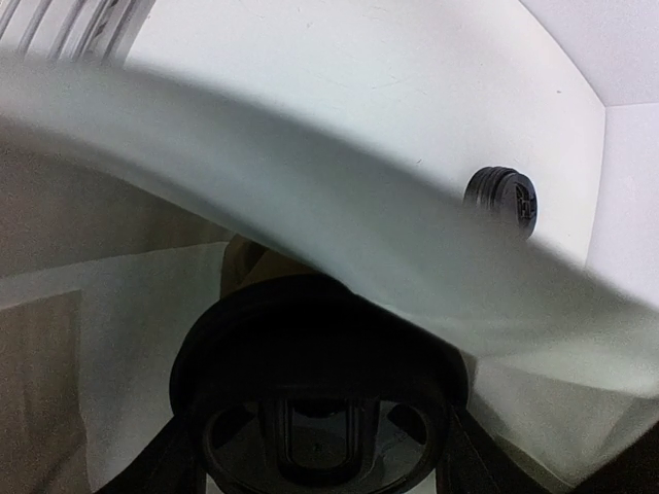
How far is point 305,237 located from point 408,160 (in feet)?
0.51

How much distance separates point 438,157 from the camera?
1.102 feet

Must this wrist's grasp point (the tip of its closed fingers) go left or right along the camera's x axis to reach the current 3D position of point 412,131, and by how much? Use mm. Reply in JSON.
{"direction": "right", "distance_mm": 87}

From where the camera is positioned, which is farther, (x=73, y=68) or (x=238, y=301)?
(x=73, y=68)

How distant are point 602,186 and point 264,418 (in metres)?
0.71

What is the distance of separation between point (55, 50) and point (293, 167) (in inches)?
8.04

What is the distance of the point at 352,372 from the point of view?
2.90 inches

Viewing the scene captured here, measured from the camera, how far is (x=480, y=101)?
13.91 inches

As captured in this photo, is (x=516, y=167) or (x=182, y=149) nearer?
(x=182, y=149)

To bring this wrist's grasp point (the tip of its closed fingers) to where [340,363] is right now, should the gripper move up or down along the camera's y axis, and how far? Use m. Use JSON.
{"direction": "up", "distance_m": 0.027}

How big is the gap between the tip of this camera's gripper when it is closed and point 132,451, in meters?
0.26

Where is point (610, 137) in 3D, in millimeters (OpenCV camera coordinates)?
(555, -213, 504)

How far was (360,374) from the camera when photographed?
74 mm

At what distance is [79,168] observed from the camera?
7.50 inches

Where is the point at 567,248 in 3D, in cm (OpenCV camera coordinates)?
(39.1, 0.1, 47.1)

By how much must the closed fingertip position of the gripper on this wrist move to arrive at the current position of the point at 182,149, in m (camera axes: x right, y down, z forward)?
(-0.086, -0.113, 0.109)

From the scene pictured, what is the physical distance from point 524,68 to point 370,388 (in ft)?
1.62

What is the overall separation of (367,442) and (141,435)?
26.1 cm

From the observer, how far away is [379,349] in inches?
3.17

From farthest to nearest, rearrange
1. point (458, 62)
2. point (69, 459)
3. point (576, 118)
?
1. point (576, 118)
2. point (458, 62)
3. point (69, 459)

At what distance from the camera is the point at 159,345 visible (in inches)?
9.42

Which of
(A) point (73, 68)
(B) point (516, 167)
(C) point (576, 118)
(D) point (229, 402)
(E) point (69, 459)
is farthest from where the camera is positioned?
(C) point (576, 118)

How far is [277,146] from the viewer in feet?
0.72

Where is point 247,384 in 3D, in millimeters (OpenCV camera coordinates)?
(-16, 30, 72)

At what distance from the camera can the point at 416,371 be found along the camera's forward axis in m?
0.08

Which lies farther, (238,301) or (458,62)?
(458,62)

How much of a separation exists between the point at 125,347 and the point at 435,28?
0.42 m
